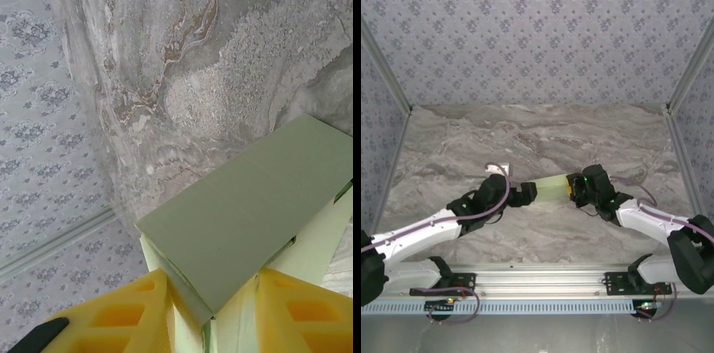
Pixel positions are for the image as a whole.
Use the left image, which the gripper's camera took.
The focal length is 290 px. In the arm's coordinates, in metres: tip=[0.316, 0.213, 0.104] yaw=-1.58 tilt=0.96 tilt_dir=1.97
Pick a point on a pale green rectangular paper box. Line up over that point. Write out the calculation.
Pale green rectangular paper box: pixel (256, 213)
Where the gripper would land: (345, 187)
Error right in the picture ≈ -0.006 m
Error up in the picture ≈ 0.013 m (as if seen from straight overhead; perspective puts the point's pixel below the landing spot)
Picture right, in the arm's axes = (cos(yaw), sin(yaw)) = (cos(-1.58), sin(-1.58)) = (-0.009, -1.000)
Picture up, in the arm's axes = (-sin(yaw), cos(yaw)) = (1.000, -0.009)
Move = error right × picture right + error up × picture up = -0.006 × (-0.009, -1.000) + 0.013 × (1.000, -0.009) = (0.013, 0.006) m
Goal = tip + move = (0.316, 0.213) + (0.013, 0.006) = (0.329, 0.219) m
Distance to move = √(0.013² + 0.006²) = 0.014 m
Lined up to begin with (within 0.02 m)? 0.014 < 0.02, so yes
